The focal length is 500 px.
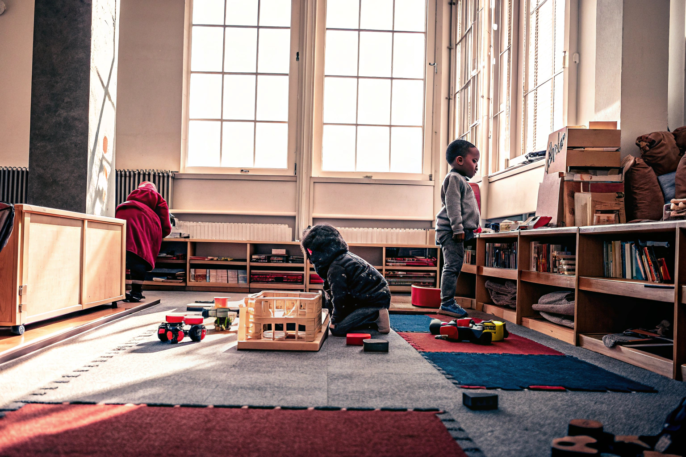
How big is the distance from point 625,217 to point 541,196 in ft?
2.04

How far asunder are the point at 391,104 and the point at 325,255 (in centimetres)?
411

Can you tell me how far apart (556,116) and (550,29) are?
76 centimetres

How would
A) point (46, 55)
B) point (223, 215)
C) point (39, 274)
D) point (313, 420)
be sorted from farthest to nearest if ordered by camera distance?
point (223, 215), point (46, 55), point (39, 274), point (313, 420)

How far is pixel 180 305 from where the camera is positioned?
4.24 metres

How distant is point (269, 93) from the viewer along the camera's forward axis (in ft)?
21.0

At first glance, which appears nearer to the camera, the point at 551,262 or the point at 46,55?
the point at 551,262

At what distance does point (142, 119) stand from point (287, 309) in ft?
14.5

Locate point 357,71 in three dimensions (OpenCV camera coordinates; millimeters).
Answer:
(186, -2015, 6422)

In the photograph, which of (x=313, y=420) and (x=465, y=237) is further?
(x=465, y=237)

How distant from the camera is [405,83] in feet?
21.2

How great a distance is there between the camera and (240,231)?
5.95 meters

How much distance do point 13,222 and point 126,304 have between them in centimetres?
176

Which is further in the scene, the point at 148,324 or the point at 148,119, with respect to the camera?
the point at 148,119

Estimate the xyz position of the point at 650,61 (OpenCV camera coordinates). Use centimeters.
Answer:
(201, -109, 328)

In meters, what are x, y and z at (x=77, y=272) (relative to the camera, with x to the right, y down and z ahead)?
(-1.66, 0.28, 3.13)

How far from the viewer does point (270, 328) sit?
283 centimetres

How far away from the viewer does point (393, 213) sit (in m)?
6.26

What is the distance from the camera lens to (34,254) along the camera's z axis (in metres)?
2.62

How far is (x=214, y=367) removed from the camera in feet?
6.70

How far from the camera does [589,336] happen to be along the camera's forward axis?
8.73 feet

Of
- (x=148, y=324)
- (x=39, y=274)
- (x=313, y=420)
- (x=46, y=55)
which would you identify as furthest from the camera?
(x=46, y=55)

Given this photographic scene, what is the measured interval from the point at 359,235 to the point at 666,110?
3445 millimetres
